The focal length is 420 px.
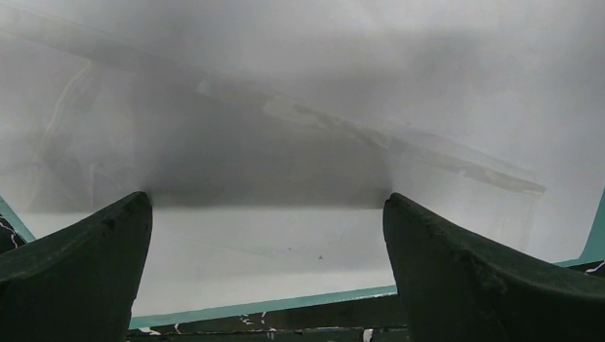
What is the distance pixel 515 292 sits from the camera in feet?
0.239

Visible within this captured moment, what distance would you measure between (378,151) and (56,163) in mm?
106

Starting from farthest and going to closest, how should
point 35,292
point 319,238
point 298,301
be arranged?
1. point 298,301
2. point 319,238
3. point 35,292

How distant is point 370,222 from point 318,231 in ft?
0.065

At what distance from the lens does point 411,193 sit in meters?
0.154

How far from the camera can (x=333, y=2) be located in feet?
0.350

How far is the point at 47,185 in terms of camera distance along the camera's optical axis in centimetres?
13.9

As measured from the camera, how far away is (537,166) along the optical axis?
150 mm

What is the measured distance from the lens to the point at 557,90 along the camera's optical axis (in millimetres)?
130

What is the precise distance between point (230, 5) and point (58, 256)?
0.235 ft

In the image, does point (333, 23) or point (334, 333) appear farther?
point (334, 333)

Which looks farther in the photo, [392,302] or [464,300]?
[392,302]

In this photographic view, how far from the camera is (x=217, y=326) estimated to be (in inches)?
8.14

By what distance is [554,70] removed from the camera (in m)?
0.126

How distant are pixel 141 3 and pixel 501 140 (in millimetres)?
117

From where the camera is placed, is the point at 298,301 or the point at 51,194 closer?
the point at 51,194

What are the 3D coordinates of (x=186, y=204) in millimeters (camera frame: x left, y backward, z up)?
(42, -150, -12)

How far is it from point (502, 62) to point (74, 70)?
0.121m

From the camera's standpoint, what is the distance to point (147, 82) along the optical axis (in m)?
0.117

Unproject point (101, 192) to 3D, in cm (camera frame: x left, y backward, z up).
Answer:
(7.0, -14.3, -0.8)

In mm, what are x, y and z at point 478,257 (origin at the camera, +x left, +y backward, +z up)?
(-36, -91, -18)

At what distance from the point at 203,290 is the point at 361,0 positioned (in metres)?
0.137

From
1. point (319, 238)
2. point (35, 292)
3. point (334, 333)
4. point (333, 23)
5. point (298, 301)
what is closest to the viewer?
point (35, 292)
